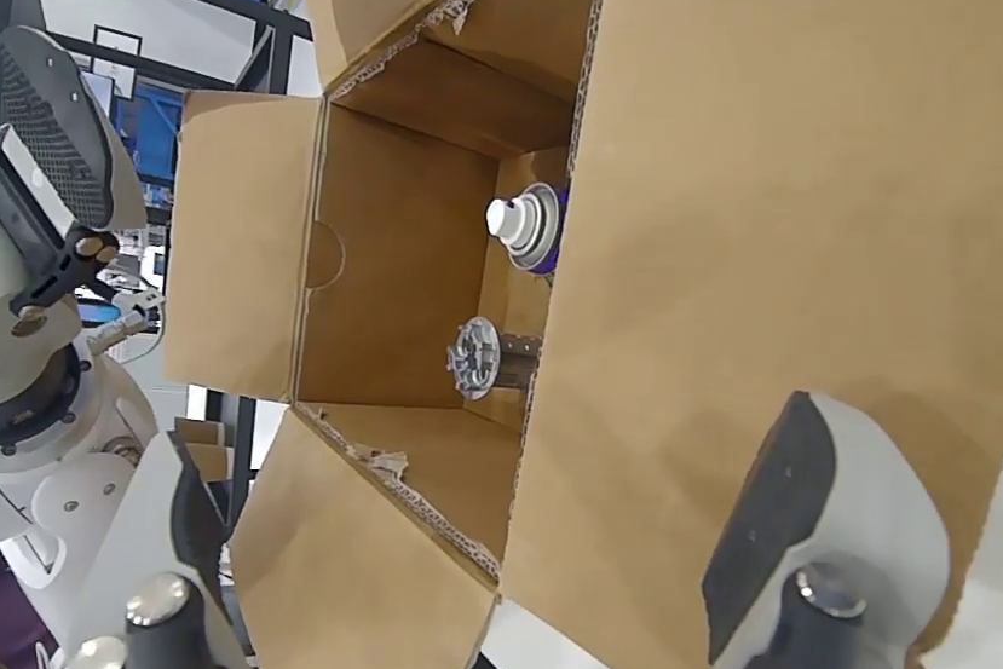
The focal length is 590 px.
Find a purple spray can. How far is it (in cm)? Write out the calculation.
Position in the image: (529, 223)
Edge pixels: (515, 266), (532, 184)
Span in the image = √((532 − 515)² + (266 − 184)²) = 84 px
Actual span ≈ 4.1 cm
Depth = focal length × actual span / span in the image = 590 × 4.1 / 84 = 28.8 cm
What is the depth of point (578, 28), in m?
0.251
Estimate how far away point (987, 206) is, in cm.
10.3
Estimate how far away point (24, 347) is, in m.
0.206
